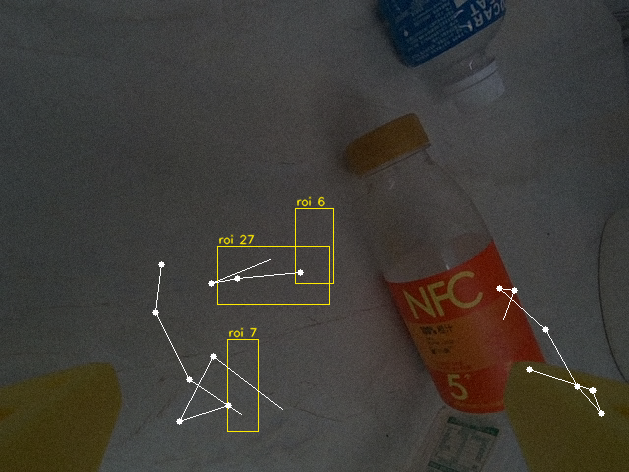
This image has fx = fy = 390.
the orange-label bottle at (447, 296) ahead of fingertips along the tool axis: 0.082 metres
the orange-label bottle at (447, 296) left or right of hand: right
